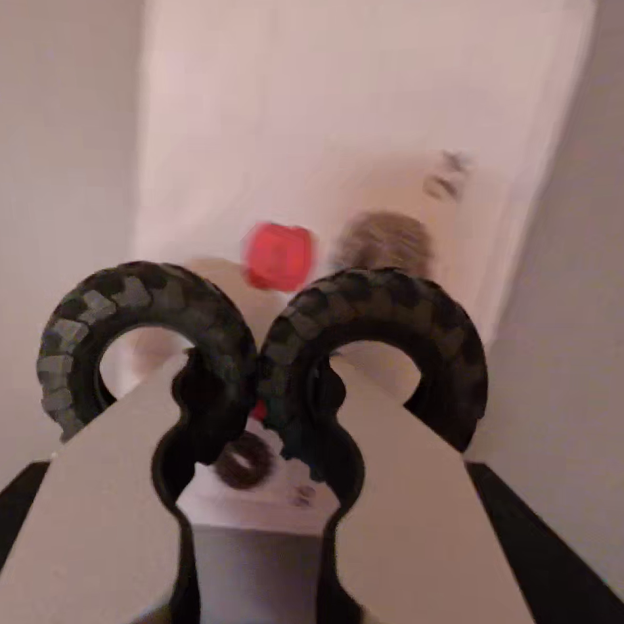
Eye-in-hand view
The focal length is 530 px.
If you stretched a string from the spot at (589, 83) straight to the open instruction booklet at (355, 75), how long would it be? Roughly is fine. Tell me briefly.
=> Around 78 mm.
how far between the spot at (263, 250) and the spot at (148, 574)
Roughly is fine. Answer in a sentence.
=> I'd say 130 mm.
Answer this for the image: the spot at (193, 329) closer to the camera than the spot at (110, 359)?
=> yes
How far from the camera would you say the open instruction booklet at (355, 75) is? Roughly is fine. Tell me briefly.
=> Estimated at 179 mm.
Based on this photo, what's the distance between the spot at (204, 584) and the spot at (193, 329)? Roughly is fine. Tell me briefly.
=> About 131 mm apart.
Less than 100 mm from the camera: is that where the spot at (148, 574) is?
=> yes
So how far is the spot at (434, 35) from the spot at (110, 359)? Roughly is fine. Answer in a sentence.
=> I'd say 145 mm.
How far does the camera sit from the spot at (263, 250)? Roughly is fine. Answer in a sentence.
=> The camera is 184 mm from the spot at (263, 250).
